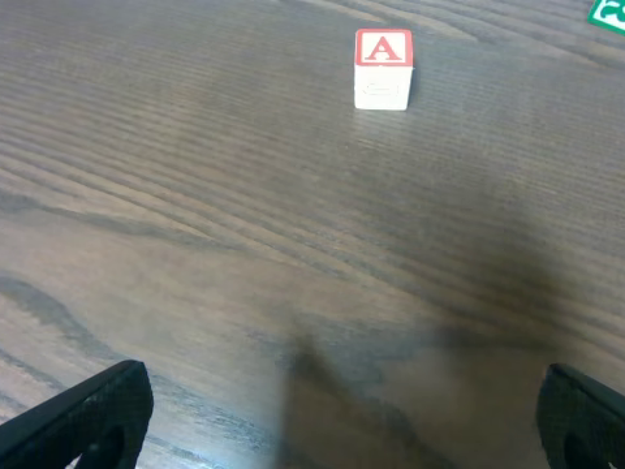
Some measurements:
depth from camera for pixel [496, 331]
Approximately 17.7 cm
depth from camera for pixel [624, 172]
Approximately 20.7 cm
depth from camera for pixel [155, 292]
Approximately 19.9 cm
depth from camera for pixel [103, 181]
Approximately 23.1 cm
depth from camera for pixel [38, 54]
Approximately 28.4 cm
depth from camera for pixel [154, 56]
Approximately 27.5 cm
